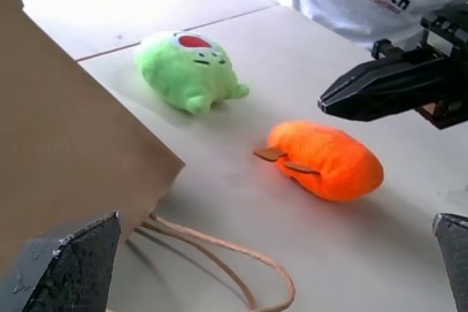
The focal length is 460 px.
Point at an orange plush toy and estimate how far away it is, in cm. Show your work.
Position in the image: (324, 159)
Endpoints: (274, 127), (372, 192)
Size in pixels = √((372 - 274)² + (192 - 127)²) = 118 px
Physical size ≈ 9.4 cm
Distance = focal length × physical size / size in pixels = 460 × 9.4 / 118 = 36.6 cm
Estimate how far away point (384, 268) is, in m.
0.325
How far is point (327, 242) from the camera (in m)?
0.326
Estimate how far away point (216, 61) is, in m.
0.383
